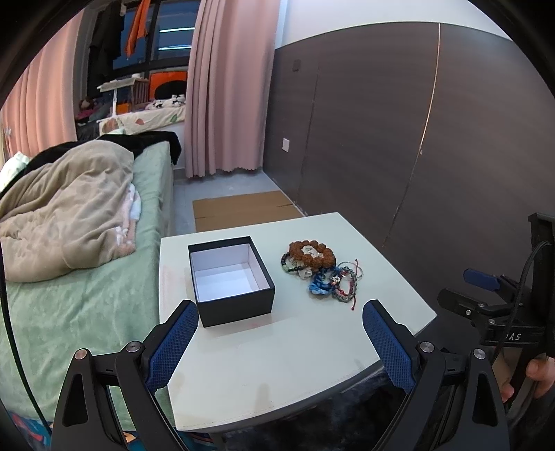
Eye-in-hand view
The point at (313, 314) sits 0.31 meters from the camera.
As far as I can tell, the point at (364, 218) is 0.91 meters from the camera.
In this image, the depth of the point at (452, 171) is roughly 0.48 meters.
The picture puts the point at (331, 91) at a depth of 0.90 meters.
In camera coordinates, the point at (134, 88) has a depth of 1.43 meters.
